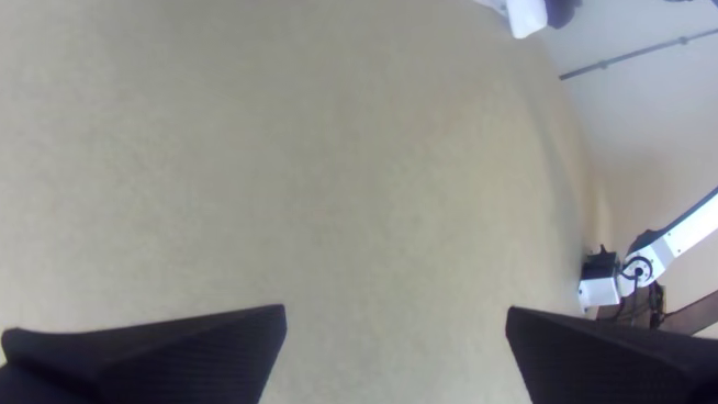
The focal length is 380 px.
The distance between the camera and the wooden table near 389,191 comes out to 28 centimetres.
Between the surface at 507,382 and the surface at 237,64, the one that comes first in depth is the surface at 237,64.
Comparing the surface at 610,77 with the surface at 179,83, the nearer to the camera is the surface at 179,83.
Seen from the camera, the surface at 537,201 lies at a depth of 44 centimetres.
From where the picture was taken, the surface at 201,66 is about 20 centimetres away.
